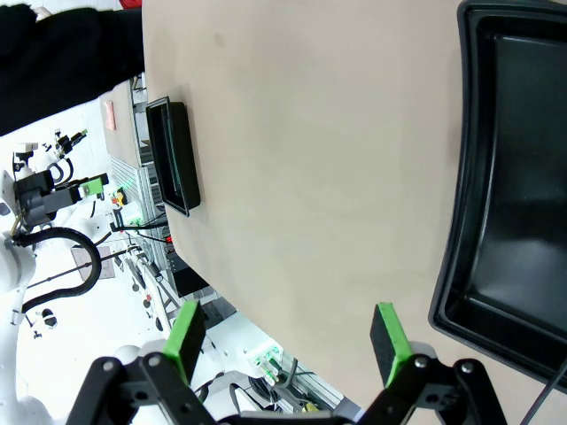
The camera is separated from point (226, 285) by 51.9 centimetres.
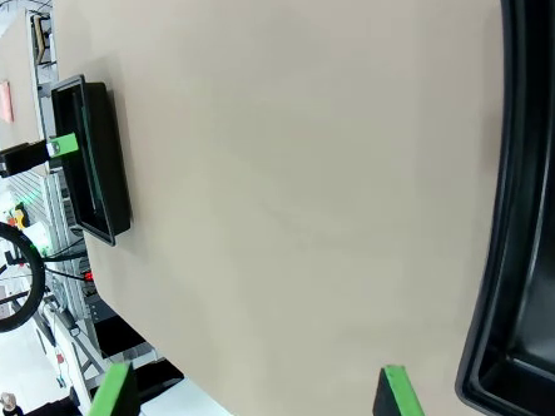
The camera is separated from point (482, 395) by 17.1 centimetres.
